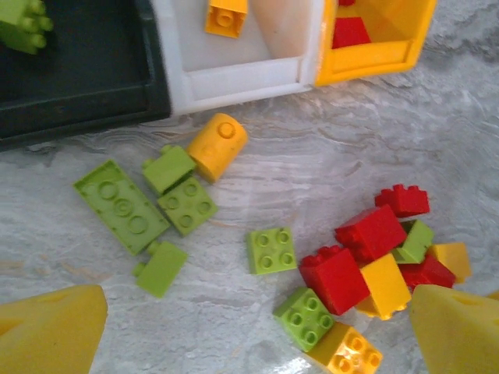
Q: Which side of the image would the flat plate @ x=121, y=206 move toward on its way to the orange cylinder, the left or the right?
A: right
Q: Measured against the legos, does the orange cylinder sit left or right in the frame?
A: left
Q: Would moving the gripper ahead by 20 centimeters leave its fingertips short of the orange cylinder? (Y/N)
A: N
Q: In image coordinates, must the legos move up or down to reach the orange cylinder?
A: up
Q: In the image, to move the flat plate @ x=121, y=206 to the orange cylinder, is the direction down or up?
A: up
